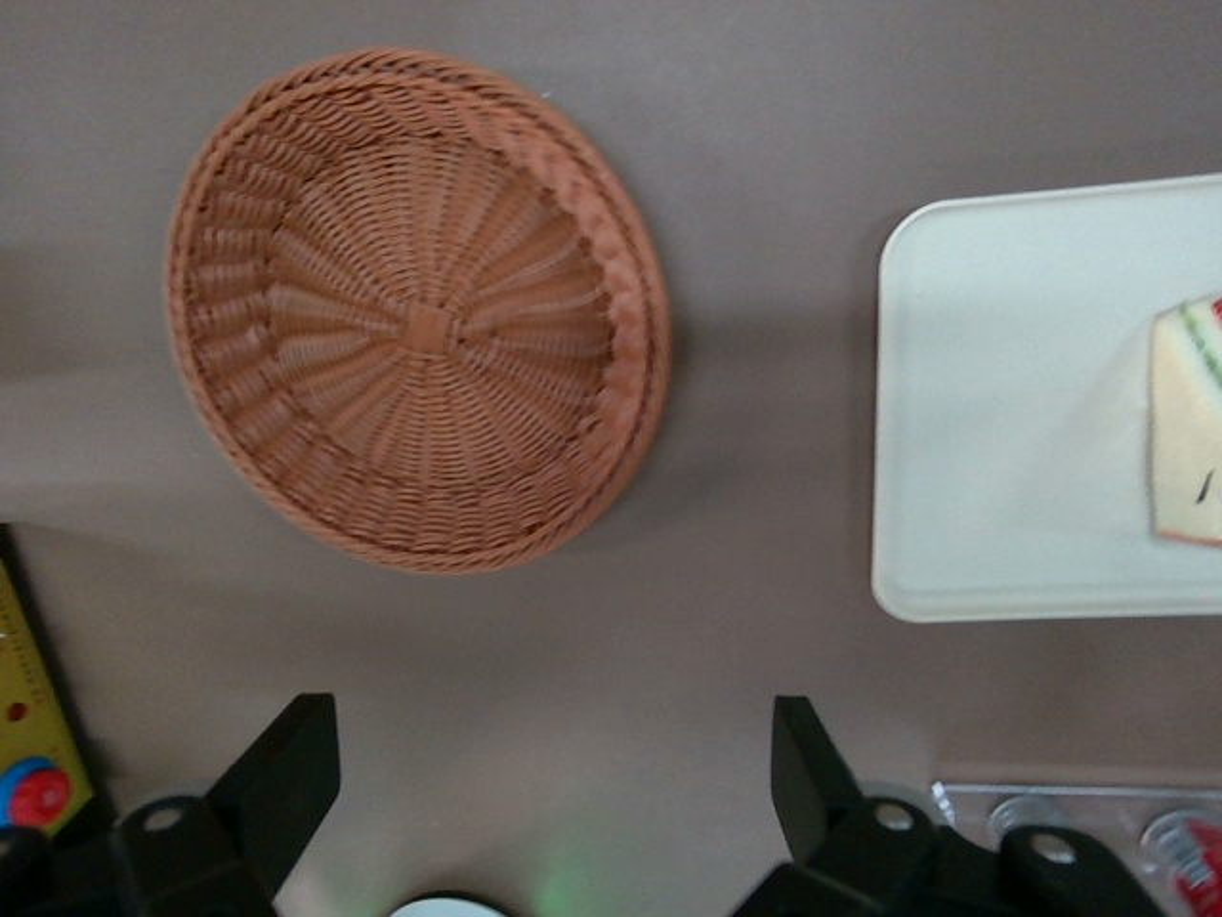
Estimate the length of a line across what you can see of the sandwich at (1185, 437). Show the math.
Actual span ≈ 14.5 cm
Endpoints: (1185, 304), (1185, 539)
Apparent span = 539 - 304 = 235 px
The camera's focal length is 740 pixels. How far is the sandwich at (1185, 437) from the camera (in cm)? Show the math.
Depth = focal length * actual span / apparent span = 740 * 14.5 / 235 = 45.7 cm
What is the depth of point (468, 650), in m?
0.56
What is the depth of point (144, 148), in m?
0.45
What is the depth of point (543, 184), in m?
0.41
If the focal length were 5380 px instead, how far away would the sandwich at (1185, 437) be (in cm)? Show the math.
Depth = focal length * actual span / apparent span = 5380 * 14.5 / 235 = 332.0 cm
